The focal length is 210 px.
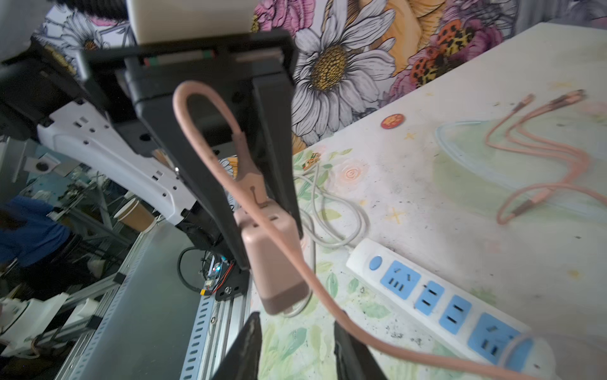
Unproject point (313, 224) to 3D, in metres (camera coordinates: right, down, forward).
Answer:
(0.031, 0.043, 0.411)

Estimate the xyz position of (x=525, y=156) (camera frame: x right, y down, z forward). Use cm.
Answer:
(31.7, -5.8, 29.5)

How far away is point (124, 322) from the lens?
1.698ft

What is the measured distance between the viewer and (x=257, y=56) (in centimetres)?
11.1

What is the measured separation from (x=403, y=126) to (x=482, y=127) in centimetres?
13.4

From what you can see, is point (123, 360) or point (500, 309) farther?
point (123, 360)

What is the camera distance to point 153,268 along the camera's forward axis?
1.993 feet

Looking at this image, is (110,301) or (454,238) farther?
(110,301)

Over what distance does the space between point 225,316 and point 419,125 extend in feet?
1.68

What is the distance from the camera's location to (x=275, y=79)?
4.28 inches

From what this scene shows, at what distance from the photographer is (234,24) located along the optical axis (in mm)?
99

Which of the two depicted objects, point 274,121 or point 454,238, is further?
point 454,238

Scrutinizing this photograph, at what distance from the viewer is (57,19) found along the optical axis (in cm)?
44.1

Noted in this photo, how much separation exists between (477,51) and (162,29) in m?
0.73

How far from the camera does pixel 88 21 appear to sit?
17.62 inches

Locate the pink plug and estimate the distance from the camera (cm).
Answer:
[272,260], 10.0 cm

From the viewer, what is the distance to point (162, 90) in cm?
9.0

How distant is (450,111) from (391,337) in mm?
405
